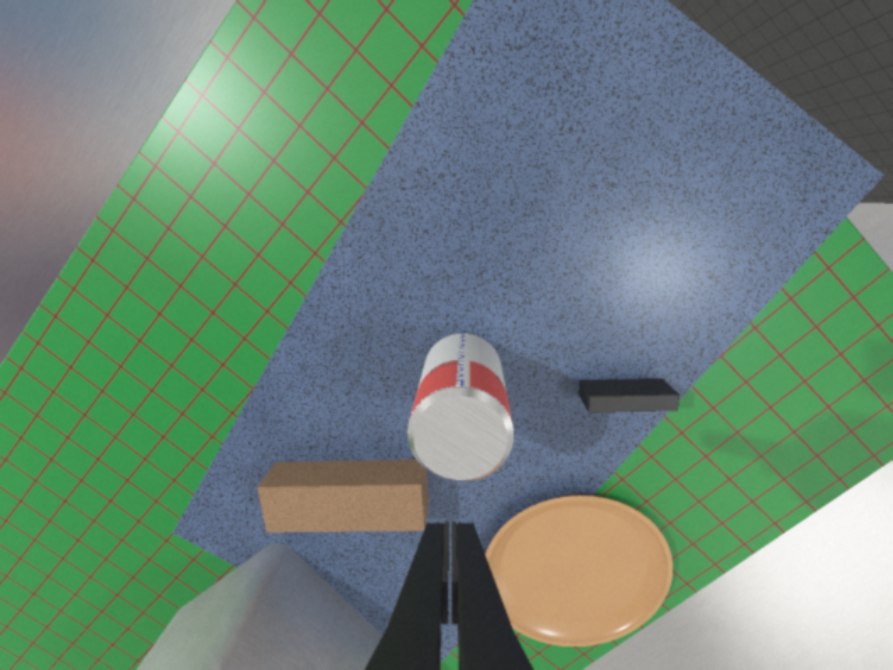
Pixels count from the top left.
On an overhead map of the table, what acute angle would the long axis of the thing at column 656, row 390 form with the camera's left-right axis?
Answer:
3 deg
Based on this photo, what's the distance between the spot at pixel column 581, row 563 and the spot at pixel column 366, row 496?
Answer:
22.6 cm
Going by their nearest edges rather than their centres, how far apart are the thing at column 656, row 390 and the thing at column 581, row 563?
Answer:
9.4 cm
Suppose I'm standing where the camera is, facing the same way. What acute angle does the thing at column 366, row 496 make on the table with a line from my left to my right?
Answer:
3 deg
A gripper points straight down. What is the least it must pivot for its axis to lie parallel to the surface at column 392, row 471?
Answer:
0 deg
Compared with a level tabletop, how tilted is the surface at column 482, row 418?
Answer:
0 deg
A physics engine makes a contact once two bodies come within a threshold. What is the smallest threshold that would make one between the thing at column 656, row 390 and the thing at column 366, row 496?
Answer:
15.2 cm
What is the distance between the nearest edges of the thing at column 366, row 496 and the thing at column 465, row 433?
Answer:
6.5 cm
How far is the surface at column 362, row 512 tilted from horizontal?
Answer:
0 deg
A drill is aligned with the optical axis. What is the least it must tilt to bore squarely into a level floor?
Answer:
17 deg
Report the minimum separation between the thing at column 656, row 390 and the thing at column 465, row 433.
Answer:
6.8 cm
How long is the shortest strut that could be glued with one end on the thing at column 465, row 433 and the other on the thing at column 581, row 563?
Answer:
11.3 cm
